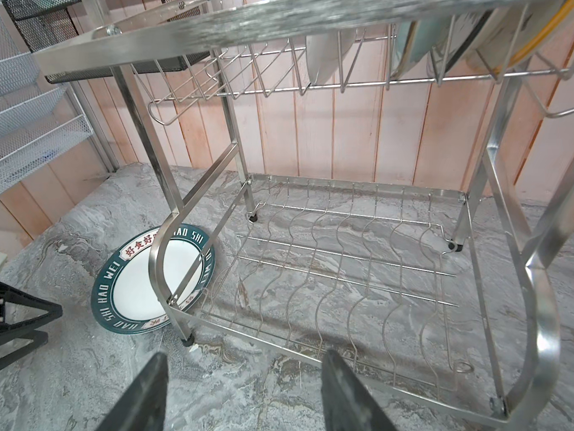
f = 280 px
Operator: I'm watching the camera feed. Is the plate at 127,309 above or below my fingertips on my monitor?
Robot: Above.
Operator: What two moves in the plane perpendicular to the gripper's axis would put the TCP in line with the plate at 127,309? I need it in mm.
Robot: 188 millimeters left / 240 millimeters down.
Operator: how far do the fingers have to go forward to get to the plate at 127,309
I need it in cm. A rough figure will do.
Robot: 26 centimeters.
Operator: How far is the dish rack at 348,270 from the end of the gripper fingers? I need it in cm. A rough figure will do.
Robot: 35 centimeters.
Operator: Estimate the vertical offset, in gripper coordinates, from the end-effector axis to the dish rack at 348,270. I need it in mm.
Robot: 173 millimeters down.
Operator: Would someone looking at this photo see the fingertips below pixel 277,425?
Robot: No.
